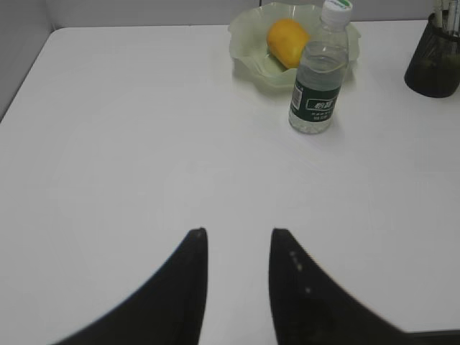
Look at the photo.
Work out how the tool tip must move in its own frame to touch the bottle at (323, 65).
Right 0.103 m / up 0.032 m / forward 0.321 m.
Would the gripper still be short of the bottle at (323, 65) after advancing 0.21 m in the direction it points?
Yes.
